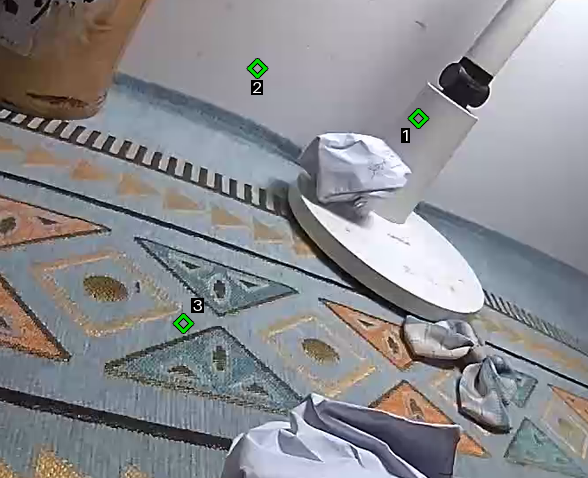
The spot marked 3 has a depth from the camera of 0.214 meters.
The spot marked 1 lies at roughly 0.371 meters from the camera.
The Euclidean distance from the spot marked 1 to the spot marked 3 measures 0.235 meters.
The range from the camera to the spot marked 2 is 0.408 meters.
